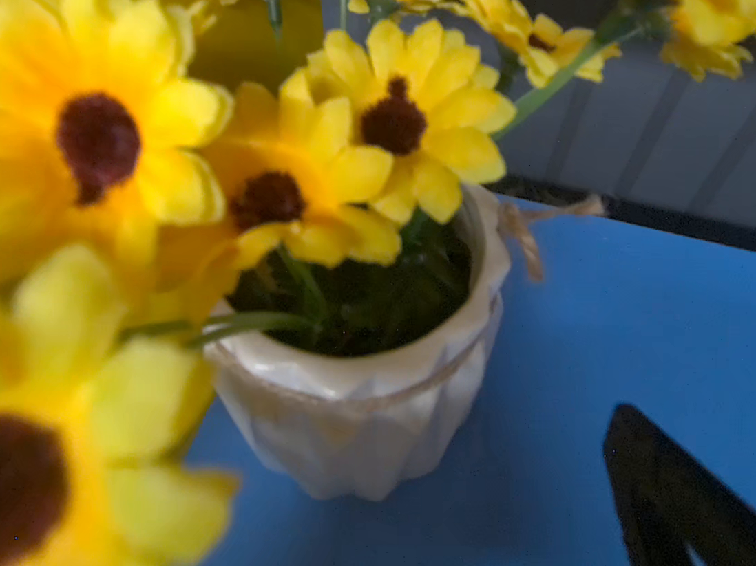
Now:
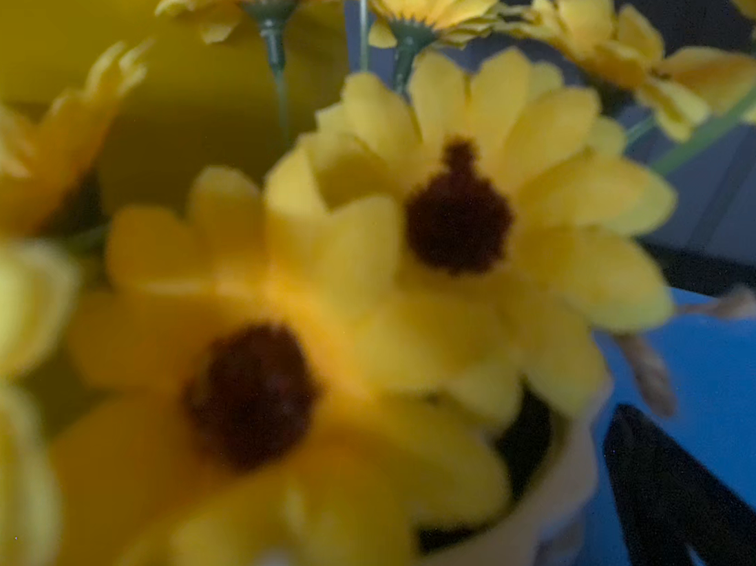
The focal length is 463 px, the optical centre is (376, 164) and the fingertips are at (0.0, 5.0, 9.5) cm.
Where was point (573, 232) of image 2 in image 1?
[457, 130]
